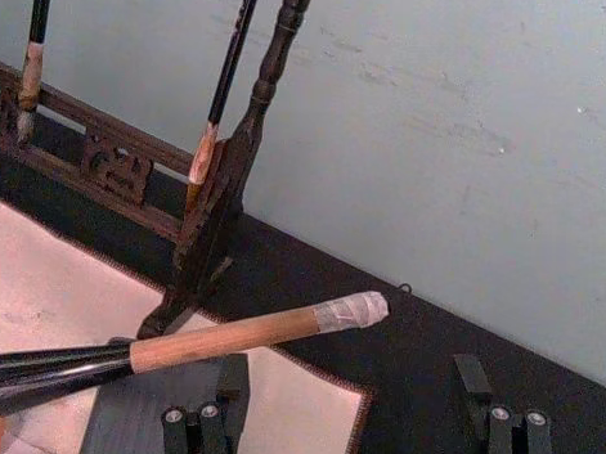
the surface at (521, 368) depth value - 0.42 m
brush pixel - (239, 338)
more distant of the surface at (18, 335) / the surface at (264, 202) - The surface at (264, 202)
